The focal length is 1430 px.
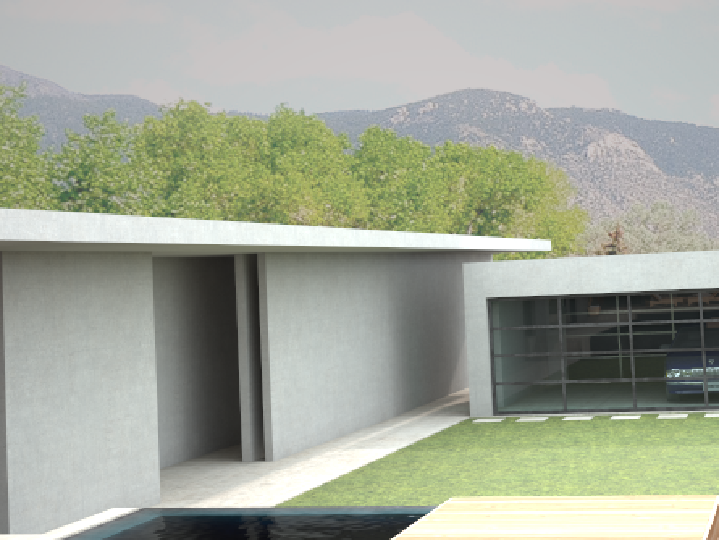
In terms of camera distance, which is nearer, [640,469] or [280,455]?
[640,469]

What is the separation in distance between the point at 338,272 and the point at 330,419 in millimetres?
2463

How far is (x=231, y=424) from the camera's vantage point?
2314 cm

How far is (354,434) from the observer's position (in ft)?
78.7

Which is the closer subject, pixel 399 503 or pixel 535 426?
pixel 399 503

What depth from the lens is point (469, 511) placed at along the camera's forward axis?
10.2m

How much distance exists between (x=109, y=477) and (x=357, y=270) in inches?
380

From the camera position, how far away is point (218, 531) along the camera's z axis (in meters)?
11.5

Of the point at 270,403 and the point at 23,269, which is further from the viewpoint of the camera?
the point at 270,403

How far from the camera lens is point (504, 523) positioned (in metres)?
9.67

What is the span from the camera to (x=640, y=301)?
2521 cm

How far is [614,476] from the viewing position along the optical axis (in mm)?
17487

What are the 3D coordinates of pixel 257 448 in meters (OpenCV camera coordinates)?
(-1.47, 2.58, 21.12)

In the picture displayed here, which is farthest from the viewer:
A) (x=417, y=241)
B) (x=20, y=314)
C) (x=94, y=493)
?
(x=417, y=241)

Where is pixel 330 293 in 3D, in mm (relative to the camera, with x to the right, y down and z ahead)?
(-465, 375, 23476)

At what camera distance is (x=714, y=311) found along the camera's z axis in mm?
24815

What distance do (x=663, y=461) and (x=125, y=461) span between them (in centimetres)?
694

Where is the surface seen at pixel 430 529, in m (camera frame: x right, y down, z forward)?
(0.48, 1.71, 9.60)

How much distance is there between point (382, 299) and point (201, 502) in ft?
31.8

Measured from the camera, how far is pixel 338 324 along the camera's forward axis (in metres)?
23.8

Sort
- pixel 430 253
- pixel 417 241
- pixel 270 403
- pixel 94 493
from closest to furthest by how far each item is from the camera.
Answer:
pixel 94 493 < pixel 270 403 < pixel 417 241 < pixel 430 253

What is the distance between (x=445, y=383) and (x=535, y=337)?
5.04 metres

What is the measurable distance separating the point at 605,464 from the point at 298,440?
5.17m
